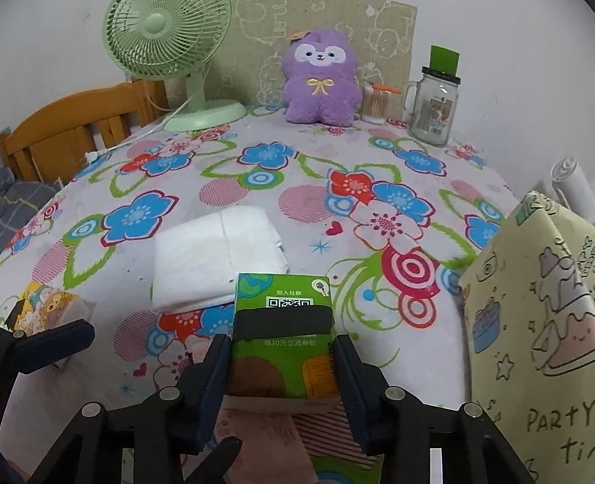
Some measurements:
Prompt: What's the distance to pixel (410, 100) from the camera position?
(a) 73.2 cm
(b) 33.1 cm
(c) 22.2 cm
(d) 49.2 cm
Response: d

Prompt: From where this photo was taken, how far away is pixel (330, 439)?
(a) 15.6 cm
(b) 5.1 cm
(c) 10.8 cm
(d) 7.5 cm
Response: c

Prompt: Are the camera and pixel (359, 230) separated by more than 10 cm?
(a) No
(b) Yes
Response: b

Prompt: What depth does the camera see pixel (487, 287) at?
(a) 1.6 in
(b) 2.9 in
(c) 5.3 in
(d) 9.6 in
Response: c

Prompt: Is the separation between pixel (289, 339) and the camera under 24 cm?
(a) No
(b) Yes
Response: b

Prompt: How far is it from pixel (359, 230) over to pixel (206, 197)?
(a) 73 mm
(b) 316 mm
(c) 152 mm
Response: c

